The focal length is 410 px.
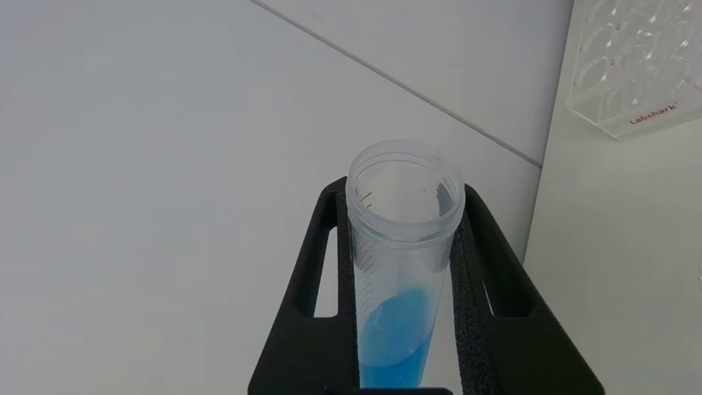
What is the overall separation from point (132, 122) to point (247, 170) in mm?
95

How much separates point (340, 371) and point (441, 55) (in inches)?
17.67

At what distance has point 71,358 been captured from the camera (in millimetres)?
283

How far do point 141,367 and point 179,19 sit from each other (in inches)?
11.06

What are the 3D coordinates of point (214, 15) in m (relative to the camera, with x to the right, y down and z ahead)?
(-0.120, -0.161, 0.364)

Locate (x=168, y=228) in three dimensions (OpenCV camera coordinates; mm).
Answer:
(-144, 24, 323)

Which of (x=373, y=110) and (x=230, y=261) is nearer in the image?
(x=230, y=261)

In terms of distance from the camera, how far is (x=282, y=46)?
1.266 feet

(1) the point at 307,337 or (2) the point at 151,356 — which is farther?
(2) the point at 151,356

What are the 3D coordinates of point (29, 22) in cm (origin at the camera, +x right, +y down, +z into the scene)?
(-23.9, -13.0, 31.0)

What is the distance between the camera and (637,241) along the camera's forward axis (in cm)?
33.7

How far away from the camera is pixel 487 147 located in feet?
1.521

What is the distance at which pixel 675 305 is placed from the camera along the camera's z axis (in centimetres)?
28.9

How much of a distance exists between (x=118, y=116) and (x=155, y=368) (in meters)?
0.195

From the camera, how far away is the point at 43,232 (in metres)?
0.292

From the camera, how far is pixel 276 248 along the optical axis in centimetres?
35.2

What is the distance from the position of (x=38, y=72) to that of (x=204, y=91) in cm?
11.6

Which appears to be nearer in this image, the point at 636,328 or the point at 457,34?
the point at 636,328

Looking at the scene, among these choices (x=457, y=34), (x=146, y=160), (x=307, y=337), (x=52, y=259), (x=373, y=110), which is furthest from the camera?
(x=457, y=34)

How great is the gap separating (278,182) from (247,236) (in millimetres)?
54

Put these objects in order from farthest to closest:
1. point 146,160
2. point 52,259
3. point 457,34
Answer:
point 457,34
point 146,160
point 52,259

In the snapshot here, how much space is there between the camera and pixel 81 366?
0.931 feet

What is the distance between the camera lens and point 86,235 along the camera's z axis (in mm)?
301
